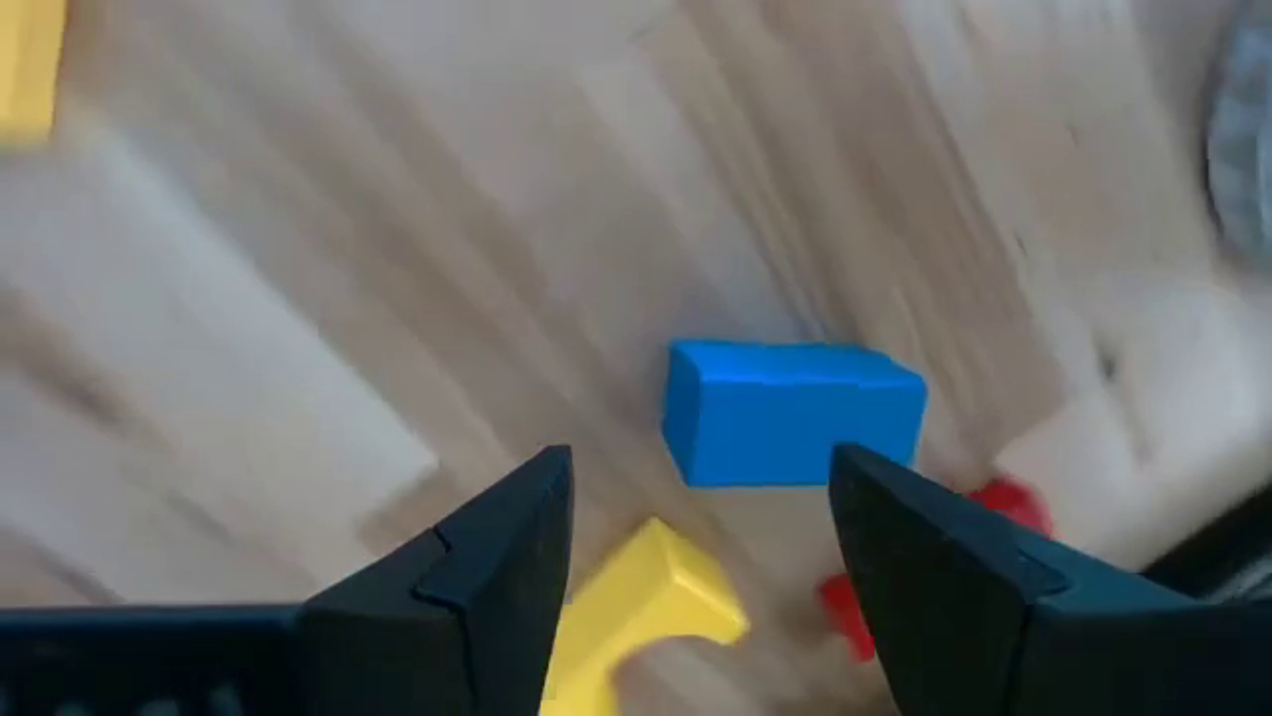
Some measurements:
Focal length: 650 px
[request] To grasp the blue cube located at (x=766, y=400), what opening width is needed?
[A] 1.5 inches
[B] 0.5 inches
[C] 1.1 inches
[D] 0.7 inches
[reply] A
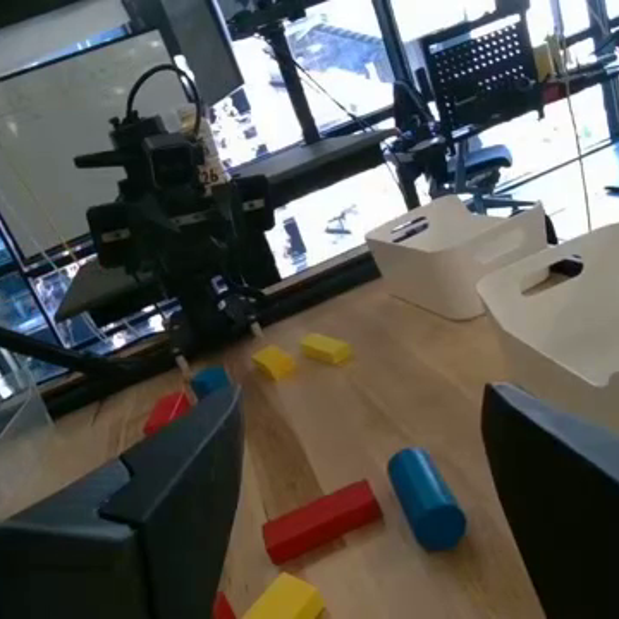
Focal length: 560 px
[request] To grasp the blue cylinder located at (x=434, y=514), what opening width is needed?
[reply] 1.1 inches
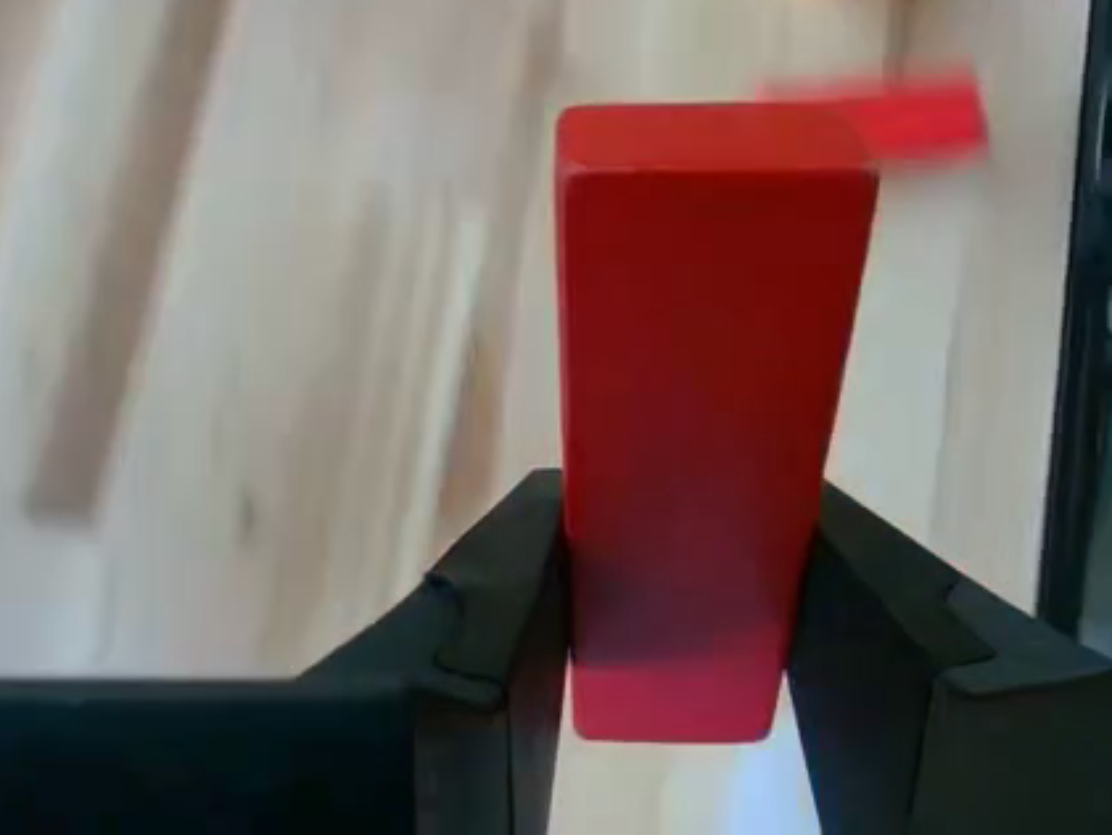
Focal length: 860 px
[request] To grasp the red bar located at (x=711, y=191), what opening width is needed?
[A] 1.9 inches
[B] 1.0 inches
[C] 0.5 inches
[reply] B
